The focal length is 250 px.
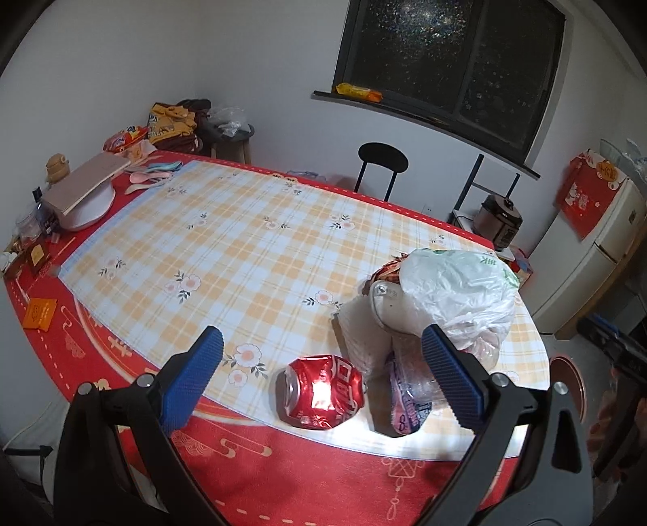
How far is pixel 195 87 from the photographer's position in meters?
1.121

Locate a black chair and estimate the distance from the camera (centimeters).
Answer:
[383,155], 109.2 centimeters

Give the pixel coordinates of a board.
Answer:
(87,190)

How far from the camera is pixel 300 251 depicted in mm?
509

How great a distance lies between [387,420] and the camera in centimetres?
29.0

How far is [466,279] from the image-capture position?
0.254 m

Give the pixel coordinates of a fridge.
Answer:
(607, 243)

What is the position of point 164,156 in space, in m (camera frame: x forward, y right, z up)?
(0.744, -0.605, 0.390)

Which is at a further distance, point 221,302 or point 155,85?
point 155,85

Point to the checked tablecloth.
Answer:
[243, 251]

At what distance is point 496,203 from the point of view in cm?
112.8

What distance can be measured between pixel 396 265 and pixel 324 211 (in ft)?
0.876

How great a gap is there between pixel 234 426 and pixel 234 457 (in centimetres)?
4.4

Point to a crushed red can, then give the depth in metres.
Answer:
(322, 391), 0.285 metres

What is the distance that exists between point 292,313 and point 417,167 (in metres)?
1.325

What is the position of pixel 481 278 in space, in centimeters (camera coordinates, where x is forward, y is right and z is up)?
(25.0, 18.5, -2.2)

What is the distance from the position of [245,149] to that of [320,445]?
1470mm

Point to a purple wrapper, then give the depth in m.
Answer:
[407, 411], 0.270 m

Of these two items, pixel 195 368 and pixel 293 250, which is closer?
pixel 195 368

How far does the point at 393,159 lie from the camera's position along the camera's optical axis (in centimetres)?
108.3

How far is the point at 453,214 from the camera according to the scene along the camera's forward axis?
4.978ft

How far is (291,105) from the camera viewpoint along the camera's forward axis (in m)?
1.204

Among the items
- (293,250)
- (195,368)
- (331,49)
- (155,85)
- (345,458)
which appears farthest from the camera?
(331,49)
